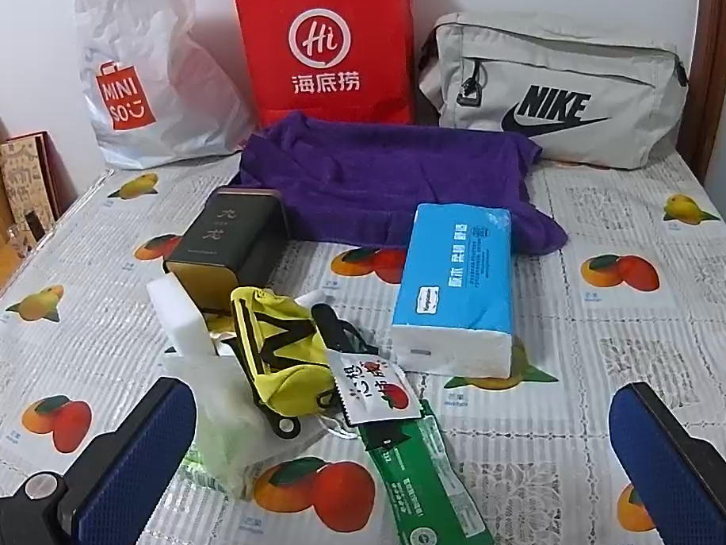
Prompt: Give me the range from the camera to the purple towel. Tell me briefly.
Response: It's 23.6 inches away.

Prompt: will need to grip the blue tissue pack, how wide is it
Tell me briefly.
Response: That'd be about 3.3 inches.

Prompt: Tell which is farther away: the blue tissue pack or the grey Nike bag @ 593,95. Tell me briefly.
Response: It would be the grey Nike bag.

